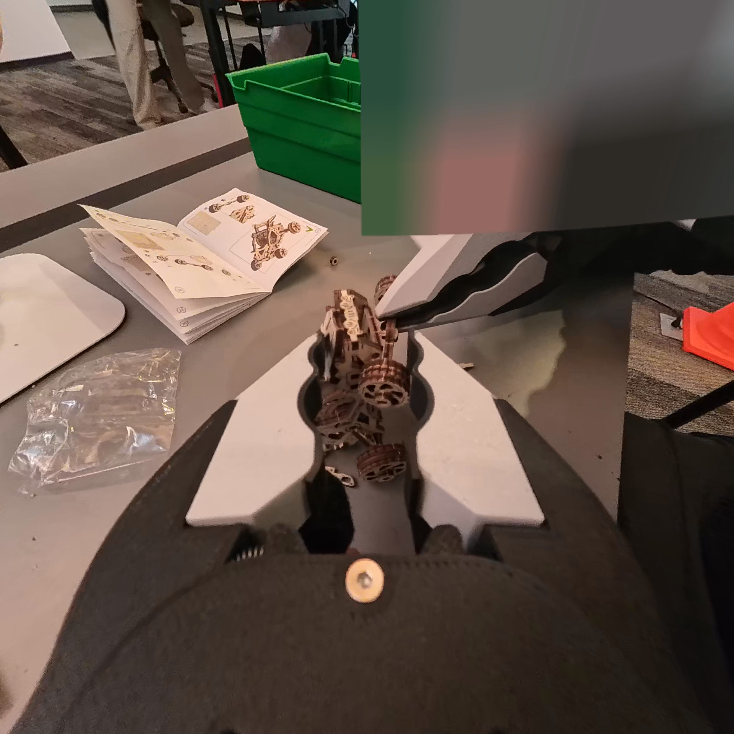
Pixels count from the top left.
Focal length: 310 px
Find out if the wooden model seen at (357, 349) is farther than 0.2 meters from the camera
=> no
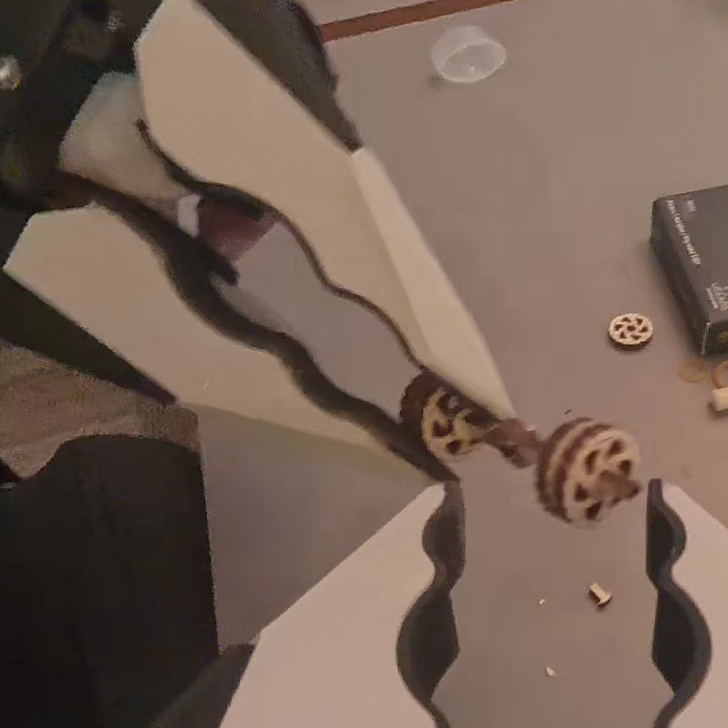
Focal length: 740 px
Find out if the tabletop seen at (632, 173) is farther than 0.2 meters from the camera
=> yes
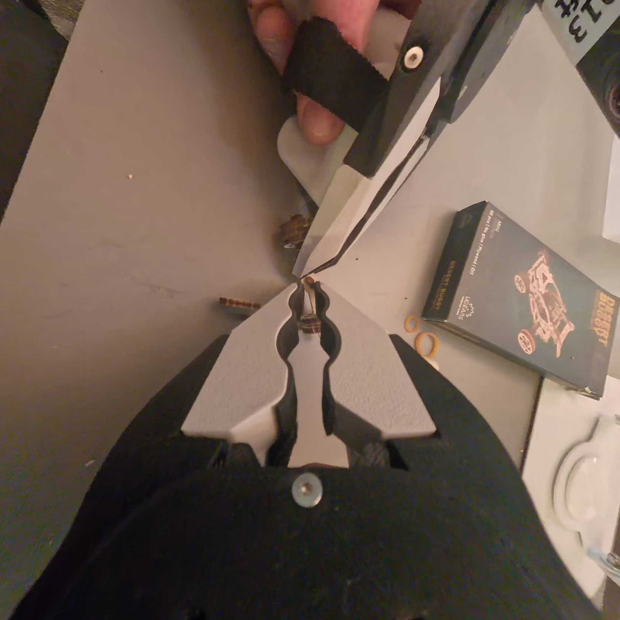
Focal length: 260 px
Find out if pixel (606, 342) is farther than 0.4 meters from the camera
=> no
